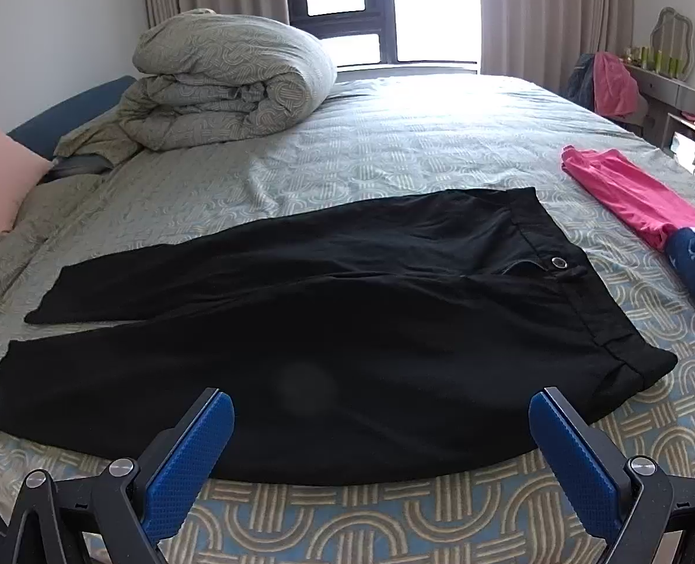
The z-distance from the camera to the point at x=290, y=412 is 25 cm.
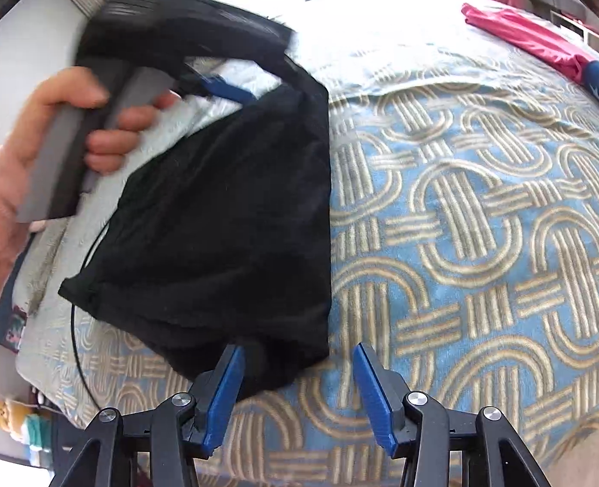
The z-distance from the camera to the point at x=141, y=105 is 14 cm.
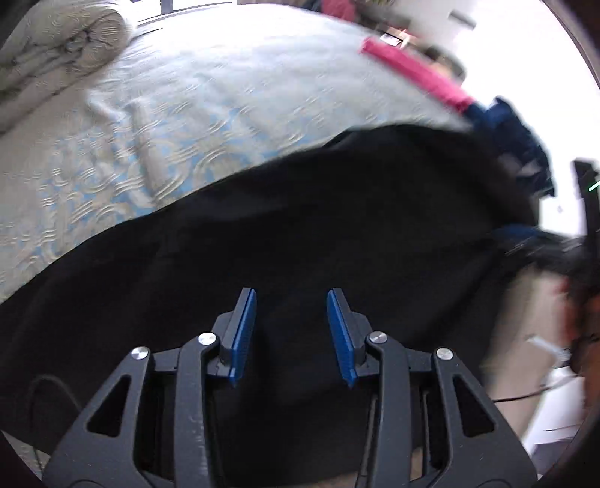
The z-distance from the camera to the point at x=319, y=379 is 12 cm.
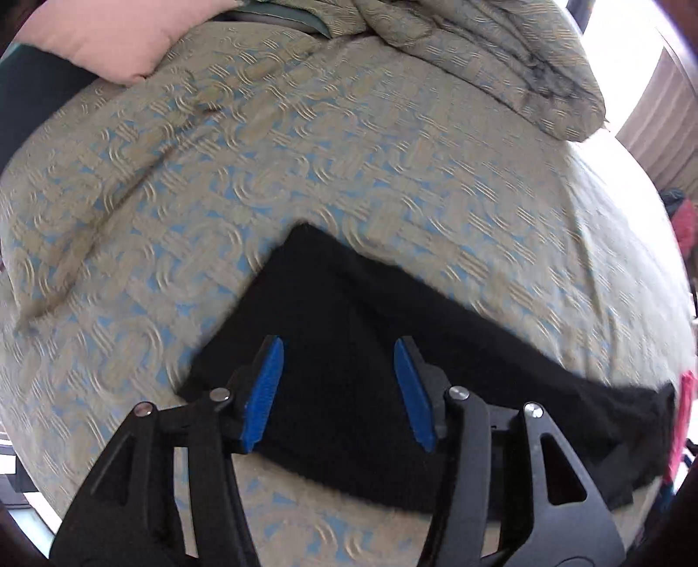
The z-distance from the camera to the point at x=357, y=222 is 22 cm.
